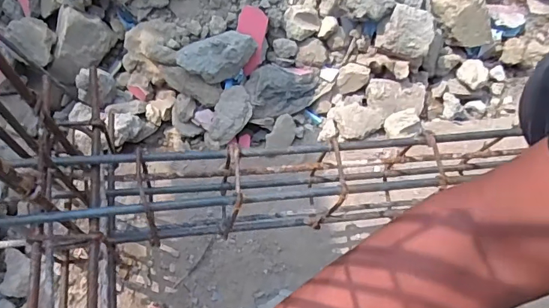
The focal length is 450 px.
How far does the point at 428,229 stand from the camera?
13.01 inches

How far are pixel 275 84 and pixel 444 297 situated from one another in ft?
1.627

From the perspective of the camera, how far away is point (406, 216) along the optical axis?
1.147 ft

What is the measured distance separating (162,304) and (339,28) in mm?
536

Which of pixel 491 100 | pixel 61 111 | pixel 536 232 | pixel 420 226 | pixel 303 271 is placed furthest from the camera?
pixel 491 100

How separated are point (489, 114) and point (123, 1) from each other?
27.41 inches

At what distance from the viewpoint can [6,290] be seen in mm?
620

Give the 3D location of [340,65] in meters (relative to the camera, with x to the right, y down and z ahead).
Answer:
(0.111, -0.156, 0.821)

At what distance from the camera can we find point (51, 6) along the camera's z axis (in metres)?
0.724

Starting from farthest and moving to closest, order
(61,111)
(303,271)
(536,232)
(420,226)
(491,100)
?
(491,100) → (61,111) → (303,271) → (420,226) → (536,232)

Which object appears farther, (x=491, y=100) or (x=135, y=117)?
(x=491, y=100)

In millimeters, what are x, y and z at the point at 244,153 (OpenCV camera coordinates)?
(-34, -1, 482)

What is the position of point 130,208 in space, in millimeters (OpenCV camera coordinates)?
(-141, 53, 424)

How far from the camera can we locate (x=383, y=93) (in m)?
0.819

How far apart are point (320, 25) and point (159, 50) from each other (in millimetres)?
277

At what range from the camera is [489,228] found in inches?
12.45

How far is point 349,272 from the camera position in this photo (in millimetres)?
360

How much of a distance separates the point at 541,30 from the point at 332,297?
89.5 cm

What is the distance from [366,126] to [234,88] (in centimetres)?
23.2

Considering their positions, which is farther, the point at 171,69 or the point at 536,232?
the point at 171,69

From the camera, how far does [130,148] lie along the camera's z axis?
2.426ft

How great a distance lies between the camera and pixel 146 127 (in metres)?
0.763

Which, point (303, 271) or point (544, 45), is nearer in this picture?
point (303, 271)
